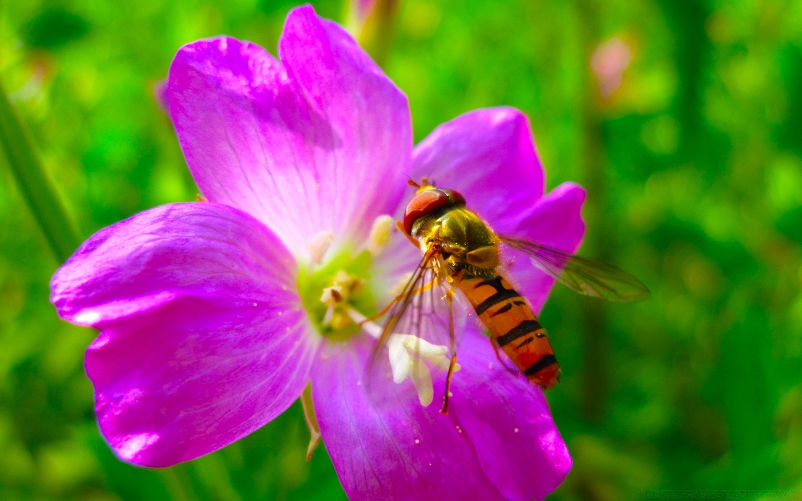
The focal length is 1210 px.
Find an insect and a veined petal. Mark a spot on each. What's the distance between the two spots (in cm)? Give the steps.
Insect: pixel (486, 284), depth ≈ 5.4 cm
Veined petal: pixel (186, 330), depth ≈ 4.8 cm
Difference in the image plane ≈ 1.2 cm
Depth difference = 5.4 - 4.8 = 0.6 cm
Total distance = sqrt(difference in the image plane^2 + depth difference^2) = sqrt(1.2^2 + 0.6^2) = 1.3 cm
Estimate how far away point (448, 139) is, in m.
0.06
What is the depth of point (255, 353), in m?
0.05
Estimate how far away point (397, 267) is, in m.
0.06
